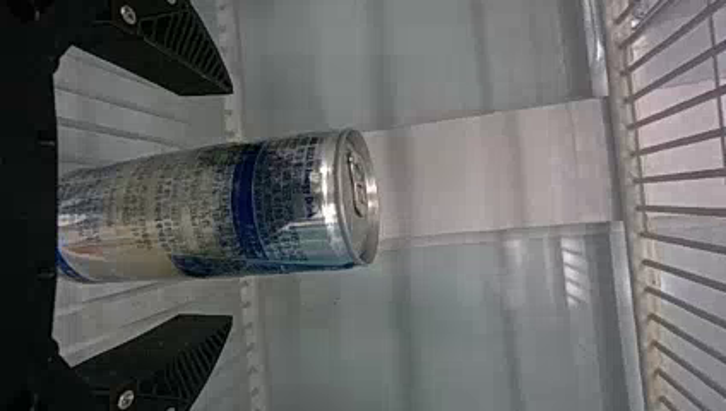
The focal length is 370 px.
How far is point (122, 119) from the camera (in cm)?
20.6
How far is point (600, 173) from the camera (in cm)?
24.6
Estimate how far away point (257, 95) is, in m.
0.321
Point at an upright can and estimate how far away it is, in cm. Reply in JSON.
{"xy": [300, 206], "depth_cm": 11.9}
